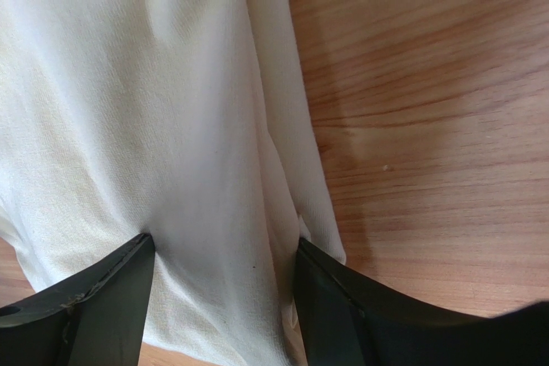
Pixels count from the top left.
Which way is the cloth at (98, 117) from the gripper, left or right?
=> left
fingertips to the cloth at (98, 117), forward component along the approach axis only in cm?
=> 2.3 centimetres
